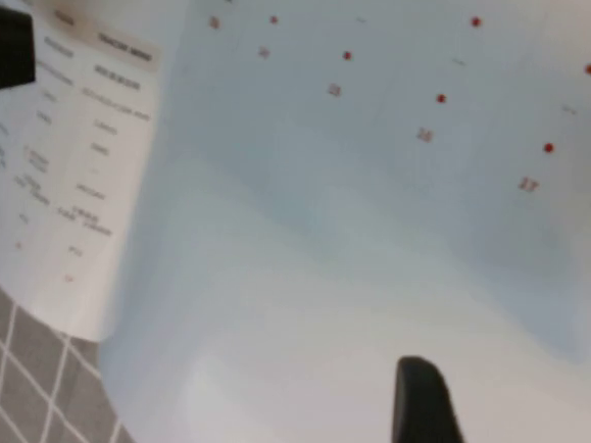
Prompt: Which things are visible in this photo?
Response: The photo shows pale sheets with printed markings, a grey surface with a grid of light lines, and dark gripper tips at the edges.

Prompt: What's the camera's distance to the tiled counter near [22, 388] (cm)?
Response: 35

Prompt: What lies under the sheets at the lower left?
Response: A grey surface with light crisscrossing lines

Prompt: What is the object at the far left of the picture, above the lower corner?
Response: It is a white sheet bearing columns of small, blurry printed text.

